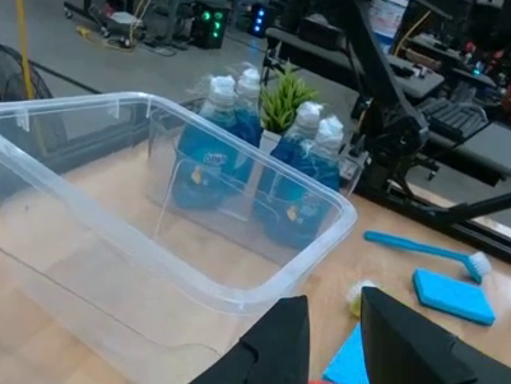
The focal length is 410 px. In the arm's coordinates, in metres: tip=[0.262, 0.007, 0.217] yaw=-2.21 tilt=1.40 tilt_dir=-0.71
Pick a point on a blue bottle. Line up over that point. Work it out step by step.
Blue bottle: pixel (301, 134)
Going straight down, the gripper lands: below the picture
Offset right in the picture: about 0.031 m
Offset up in the picture: about 0.404 m
Picture right, in the arm's axes = (cos(yaw), sin(yaw)) = (cos(-2.21), sin(-2.21)) = (-0.597, -0.803)
Picture up, in the arm's axes = (-sin(yaw), cos(yaw)) = (0.803, -0.597)
Move = offset right * picture right + offset up * picture up = 0.031 * (-0.597, -0.803) + 0.404 * (0.803, -0.597) = (0.306, -0.266) m
Goal = tip + move = (0.262, 0.007) + (0.306, -0.266) = (0.568, -0.259) m
Length of the move = sqrt(0.306^2 + (-0.266)^2) = 0.405 m
Lined up before moving (within 0.02 m)? 0.405 >= 0.02, so no
